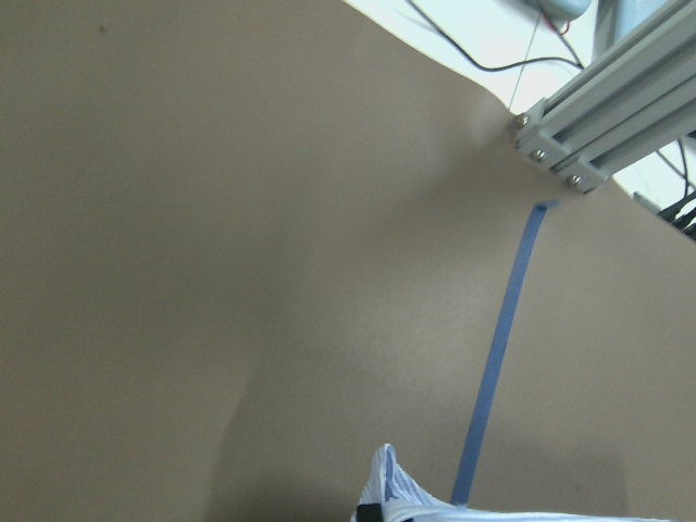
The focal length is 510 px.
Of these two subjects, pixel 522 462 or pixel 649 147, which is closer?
pixel 522 462

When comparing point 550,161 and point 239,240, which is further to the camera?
point 550,161

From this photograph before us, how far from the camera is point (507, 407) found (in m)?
0.284

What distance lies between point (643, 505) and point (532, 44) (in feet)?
1.565

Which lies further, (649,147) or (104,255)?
(649,147)

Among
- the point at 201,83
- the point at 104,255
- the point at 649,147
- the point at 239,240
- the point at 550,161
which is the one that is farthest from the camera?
the point at 550,161

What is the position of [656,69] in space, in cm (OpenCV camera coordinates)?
(16.5, -10.4, 26.9)

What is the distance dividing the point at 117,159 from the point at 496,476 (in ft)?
0.828

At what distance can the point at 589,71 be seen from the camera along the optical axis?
303mm

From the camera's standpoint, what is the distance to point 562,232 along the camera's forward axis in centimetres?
34.6

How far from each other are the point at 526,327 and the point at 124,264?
22.8 centimetres

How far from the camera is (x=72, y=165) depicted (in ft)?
0.785

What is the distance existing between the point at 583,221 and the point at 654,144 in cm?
6.9

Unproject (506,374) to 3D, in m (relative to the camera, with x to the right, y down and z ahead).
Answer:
(0.091, 0.064, 0.291)

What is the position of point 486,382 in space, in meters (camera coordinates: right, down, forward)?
(0.077, 0.066, 0.284)

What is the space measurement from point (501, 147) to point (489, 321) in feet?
0.414

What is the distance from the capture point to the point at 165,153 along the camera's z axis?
25.8cm

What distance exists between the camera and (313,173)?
0.287 meters

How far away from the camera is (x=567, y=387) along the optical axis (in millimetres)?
305

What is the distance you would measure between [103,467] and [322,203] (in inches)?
6.45

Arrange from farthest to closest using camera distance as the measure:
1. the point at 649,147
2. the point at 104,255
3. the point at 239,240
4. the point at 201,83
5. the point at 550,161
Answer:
1. the point at 550,161
2. the point at 649,147
3. the point at 201,83
4. the point at 239,240
5. the point at 104,255

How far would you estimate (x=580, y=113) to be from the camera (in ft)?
1.012

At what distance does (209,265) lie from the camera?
9.79 inches
